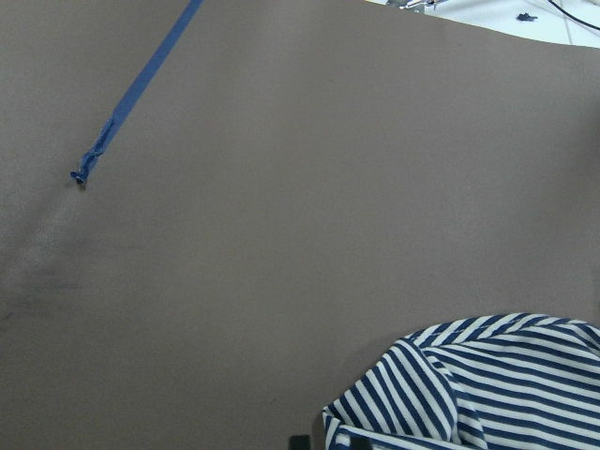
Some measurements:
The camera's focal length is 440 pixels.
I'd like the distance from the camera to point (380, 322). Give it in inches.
8.4 in
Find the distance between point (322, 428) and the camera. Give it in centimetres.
18.6 cm
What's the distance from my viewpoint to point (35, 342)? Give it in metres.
0.192 m
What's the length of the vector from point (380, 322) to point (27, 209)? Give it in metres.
0.191 m
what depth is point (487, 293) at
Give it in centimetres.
22.9 cm
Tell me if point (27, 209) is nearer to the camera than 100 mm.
No
